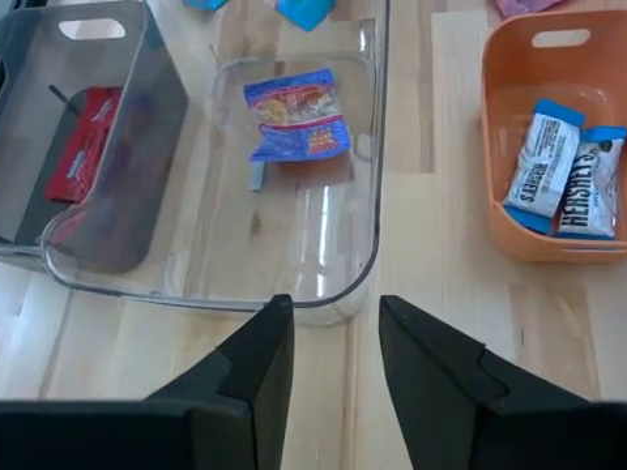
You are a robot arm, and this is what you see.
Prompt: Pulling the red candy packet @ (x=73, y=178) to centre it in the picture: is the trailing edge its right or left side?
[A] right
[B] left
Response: B

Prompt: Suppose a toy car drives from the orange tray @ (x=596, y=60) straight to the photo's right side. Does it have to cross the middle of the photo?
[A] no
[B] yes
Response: A

